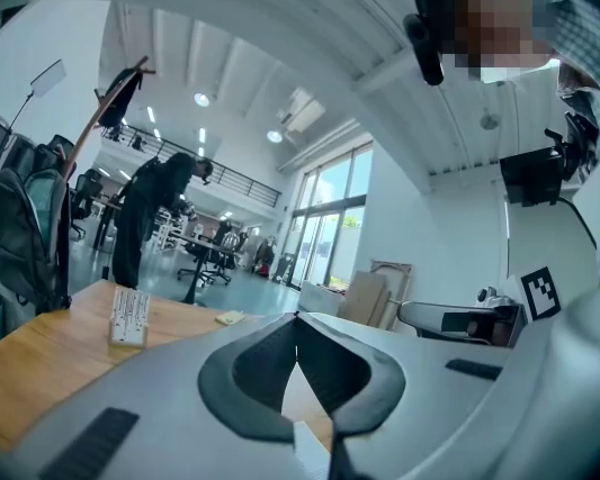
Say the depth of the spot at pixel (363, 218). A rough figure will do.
3.4 m.

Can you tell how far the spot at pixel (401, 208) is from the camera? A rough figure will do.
2.7 m.

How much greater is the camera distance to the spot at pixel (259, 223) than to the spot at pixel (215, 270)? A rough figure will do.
2.7 m.

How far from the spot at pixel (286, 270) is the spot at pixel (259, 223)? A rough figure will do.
2.0 m.

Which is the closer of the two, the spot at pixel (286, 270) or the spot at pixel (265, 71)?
The spot at pixel (265, 71).

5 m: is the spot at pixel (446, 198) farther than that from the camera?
Nope.

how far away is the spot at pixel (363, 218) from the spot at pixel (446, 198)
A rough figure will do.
1.6 m.

